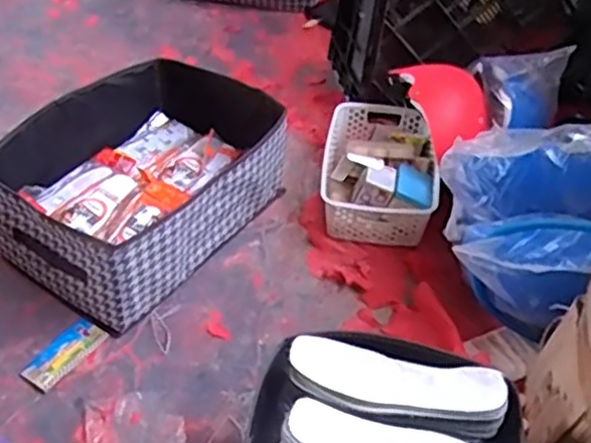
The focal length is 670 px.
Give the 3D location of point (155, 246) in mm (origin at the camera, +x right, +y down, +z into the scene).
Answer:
(-192, 34, 916)

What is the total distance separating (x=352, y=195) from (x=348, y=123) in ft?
0.610

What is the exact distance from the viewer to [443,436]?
0.724 m

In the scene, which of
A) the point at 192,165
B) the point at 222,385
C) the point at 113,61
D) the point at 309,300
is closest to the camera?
the point at 222,385

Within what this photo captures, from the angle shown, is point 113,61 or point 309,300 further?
point 113,61

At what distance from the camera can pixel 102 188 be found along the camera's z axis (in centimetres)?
110.6

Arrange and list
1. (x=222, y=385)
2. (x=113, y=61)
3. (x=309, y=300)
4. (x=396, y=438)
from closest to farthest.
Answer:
(x=396, y=438) → (x=222, y=385) → (x=309, y=300) → (x=113, y=61)

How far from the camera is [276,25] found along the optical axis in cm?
168.8

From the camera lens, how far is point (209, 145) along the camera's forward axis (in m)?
1.221

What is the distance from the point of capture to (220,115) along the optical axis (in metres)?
1.197

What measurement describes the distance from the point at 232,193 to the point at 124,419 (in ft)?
1.202

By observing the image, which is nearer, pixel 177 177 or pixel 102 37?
pixel 177 177

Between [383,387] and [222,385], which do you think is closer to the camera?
[383,387]

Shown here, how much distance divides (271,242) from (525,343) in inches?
16.85

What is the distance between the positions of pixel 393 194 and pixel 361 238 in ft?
0.298

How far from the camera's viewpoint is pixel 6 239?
101.0cm

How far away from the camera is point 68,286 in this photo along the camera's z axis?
3.199ft

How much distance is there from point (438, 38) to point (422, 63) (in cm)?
6.7

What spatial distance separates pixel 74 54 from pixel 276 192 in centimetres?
65.1

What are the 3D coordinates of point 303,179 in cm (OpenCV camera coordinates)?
(1.5, -7.9, 126.8)

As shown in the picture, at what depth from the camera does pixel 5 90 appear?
1.398 metres

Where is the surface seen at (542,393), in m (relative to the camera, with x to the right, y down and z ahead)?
(0.310, 0.216, 0.864)

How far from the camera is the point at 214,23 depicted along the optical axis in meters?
1.681
